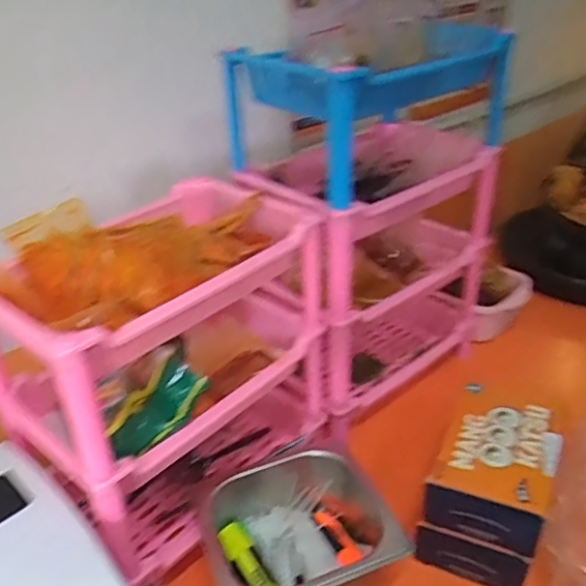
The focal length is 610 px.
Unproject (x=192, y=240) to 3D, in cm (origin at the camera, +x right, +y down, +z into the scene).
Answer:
(-9.5, -5.0, 57.5)

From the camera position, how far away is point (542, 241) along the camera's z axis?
1.139 metres

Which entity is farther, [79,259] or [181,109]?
[181,109]

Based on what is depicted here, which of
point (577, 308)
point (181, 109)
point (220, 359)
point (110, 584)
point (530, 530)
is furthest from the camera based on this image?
point (577, 308)

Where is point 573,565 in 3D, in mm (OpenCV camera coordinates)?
(264, 256, 569)

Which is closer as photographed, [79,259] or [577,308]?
[79,259]

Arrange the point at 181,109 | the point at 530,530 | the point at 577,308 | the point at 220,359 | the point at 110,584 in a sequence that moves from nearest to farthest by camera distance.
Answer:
the point at 110,584, the point at 530,530, the point at 220,359, the point at 181,109, the point at 577,308

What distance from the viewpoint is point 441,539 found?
2.027 feet

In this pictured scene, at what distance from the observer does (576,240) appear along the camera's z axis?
42.17 inches

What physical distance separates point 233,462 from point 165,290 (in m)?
0.325

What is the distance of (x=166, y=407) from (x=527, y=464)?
1.167ft

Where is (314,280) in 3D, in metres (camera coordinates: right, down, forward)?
(0.024, -0.013, 0.657)

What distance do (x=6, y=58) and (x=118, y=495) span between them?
501 mm

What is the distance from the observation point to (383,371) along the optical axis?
0.921 meters

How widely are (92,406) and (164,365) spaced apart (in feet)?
0.328

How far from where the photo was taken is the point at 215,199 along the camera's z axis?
67.9 centimetres

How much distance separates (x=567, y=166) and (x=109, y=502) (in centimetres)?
105.2

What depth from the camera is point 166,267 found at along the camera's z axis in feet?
1.746

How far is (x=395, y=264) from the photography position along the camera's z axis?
883 mm

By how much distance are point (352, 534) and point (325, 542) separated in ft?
0.124

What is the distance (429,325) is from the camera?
0.989 m

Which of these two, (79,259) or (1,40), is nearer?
(79,259)

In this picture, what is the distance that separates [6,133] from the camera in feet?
2.305
